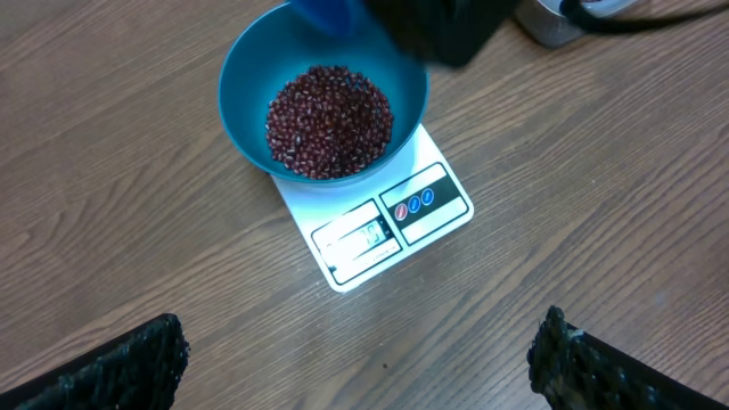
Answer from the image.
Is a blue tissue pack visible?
No.
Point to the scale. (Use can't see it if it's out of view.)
(x=387, y=222)
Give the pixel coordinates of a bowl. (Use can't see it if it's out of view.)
(x=246, y=79)
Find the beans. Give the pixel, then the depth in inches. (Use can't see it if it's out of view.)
(x=328, y=123), 13.2 inches
